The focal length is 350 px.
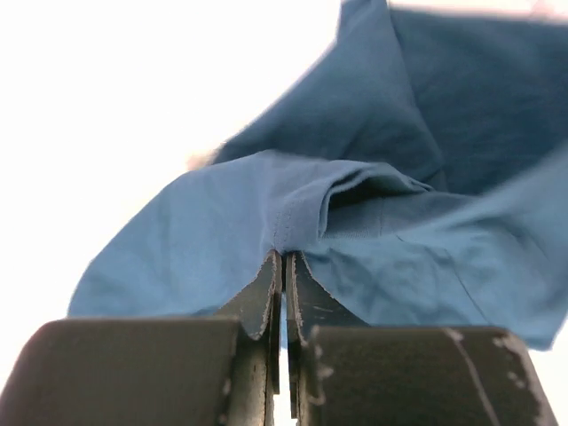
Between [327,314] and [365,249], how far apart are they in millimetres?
161

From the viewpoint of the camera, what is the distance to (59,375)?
0.031m

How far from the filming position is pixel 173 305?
0.266m

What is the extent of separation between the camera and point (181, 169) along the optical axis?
275 mm

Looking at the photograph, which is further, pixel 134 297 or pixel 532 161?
pixel 134 297

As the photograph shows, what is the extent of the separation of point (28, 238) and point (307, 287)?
31.6cm

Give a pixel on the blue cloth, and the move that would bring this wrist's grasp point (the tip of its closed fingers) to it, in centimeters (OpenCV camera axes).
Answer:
(356, 116), offset (4.9, -8.7, 9.3)

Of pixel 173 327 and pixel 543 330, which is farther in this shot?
pixel 543 330

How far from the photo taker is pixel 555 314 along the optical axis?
0.265 metres

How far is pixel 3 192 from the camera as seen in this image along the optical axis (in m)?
0.297

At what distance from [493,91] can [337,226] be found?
146 millimetres

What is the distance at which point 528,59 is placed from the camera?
227 millimetres

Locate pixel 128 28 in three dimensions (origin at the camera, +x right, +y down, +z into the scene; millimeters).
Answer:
(-116, -134, 247)

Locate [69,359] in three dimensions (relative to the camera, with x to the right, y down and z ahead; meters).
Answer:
(-0.020, 0.013, 0.032)

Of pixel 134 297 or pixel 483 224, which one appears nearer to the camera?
pixel 483 224

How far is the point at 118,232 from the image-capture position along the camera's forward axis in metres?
0.297

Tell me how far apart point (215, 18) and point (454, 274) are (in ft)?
0.819

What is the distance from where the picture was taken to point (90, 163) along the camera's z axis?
0.922ft
